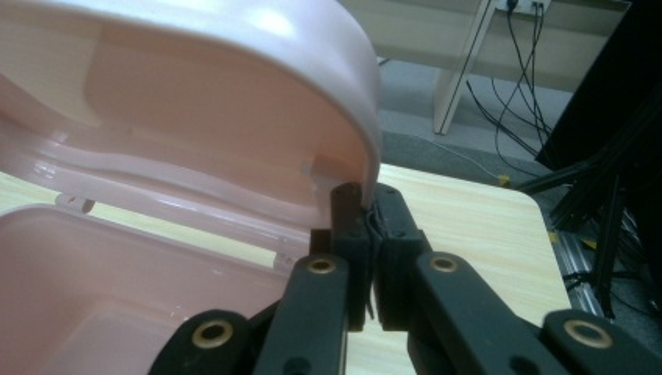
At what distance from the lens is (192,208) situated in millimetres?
185

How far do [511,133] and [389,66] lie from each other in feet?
2.870

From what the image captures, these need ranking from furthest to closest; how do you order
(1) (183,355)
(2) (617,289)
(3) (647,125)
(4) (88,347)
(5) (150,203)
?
(2) (617,289) → (3) (647,125) → (4) (88,347) → (5) (150,203) → (1) (183,355)

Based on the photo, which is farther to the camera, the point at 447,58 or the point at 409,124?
the point at 409,124

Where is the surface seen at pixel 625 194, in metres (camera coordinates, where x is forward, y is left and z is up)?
(1.061, -0.930, -0.022)

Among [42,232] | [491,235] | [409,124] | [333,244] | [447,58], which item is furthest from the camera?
[409,124]

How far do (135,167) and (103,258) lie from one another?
96 mm

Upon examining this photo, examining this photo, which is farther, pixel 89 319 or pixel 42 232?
pixel 89 319

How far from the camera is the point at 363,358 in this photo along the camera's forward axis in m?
0.281

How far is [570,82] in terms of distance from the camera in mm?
1328

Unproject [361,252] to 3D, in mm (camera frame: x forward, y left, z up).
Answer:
(77, -7, -15)

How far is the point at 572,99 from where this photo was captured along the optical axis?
1.139m

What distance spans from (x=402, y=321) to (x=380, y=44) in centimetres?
159.4

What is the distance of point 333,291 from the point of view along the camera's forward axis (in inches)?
2.46

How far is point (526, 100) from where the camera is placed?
6.028ft

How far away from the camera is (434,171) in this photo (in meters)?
1.440

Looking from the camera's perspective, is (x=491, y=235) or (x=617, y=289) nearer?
(x=491, y=235)

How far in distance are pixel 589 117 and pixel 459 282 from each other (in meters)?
1.369

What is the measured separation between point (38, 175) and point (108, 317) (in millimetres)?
148

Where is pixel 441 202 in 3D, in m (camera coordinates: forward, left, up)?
(0.422, -0.138, -0.019)

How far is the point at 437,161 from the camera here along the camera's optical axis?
58.72 inches

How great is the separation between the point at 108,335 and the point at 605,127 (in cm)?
138.9

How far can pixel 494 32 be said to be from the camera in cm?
132.8
